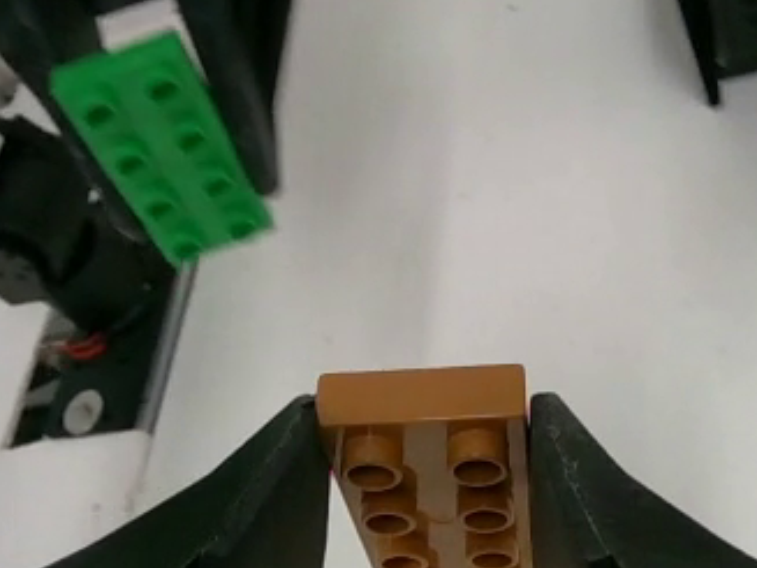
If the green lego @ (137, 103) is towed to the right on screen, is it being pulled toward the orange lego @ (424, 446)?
yes

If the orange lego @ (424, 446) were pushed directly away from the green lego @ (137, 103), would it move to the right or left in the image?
right

